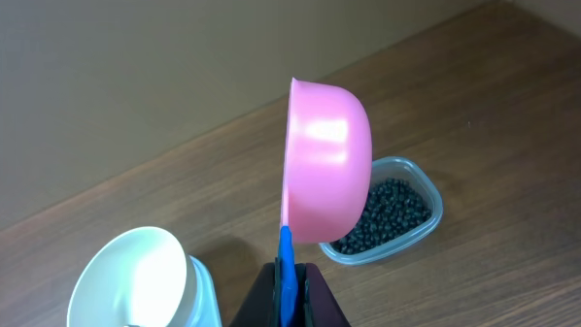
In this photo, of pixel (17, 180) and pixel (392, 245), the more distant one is pixel (17, 180).
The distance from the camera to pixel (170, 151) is 67.6 cm.
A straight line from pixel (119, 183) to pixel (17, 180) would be 17.9 cm long.
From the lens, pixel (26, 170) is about 59.8 cm away.
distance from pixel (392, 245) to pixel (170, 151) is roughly 50.2 cm
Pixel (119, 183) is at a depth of 66.2 cm.
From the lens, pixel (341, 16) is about 58.8 cm away.
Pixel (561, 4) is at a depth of 57.0 cm.
